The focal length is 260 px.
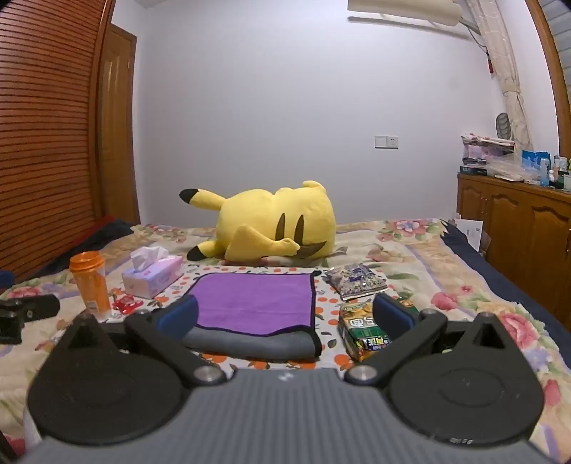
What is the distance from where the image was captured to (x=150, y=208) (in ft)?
6.73

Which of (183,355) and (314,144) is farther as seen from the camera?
(314,144)

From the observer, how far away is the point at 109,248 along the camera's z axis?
2.751 ft

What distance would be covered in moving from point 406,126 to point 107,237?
1.96 metres

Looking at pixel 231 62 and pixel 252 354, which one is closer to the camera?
pixel 252 354

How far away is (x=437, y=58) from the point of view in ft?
4.87

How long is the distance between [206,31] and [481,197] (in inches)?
95.05

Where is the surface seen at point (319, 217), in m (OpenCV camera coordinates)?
(0.098, -0.049, 0.791)

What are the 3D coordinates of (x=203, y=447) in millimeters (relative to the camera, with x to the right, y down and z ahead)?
(-15, 38, 34)

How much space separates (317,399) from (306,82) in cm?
198.2

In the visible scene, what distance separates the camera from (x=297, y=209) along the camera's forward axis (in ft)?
2.65

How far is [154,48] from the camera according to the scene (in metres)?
1.67

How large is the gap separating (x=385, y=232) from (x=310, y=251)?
430mm

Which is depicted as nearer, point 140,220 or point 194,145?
point 194,145

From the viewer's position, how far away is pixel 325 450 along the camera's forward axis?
34 millimetres

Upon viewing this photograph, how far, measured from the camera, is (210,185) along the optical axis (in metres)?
1.95

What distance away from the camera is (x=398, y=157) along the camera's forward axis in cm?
174.2

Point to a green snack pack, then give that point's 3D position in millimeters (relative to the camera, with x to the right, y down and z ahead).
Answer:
(360,334), at (112, 153, 370)
